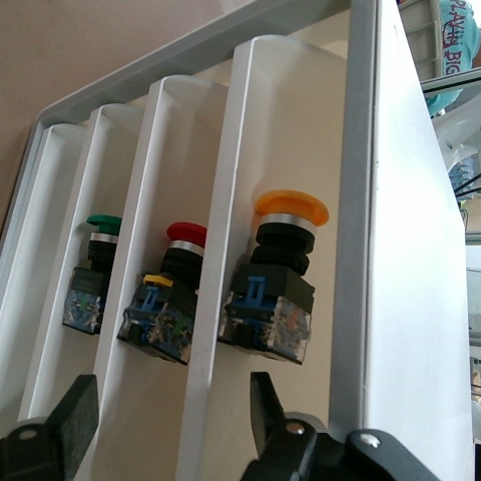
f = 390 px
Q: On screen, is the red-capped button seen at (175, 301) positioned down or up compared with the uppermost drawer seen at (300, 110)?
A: down
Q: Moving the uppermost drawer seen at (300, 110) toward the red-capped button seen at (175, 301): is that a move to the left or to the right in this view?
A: left
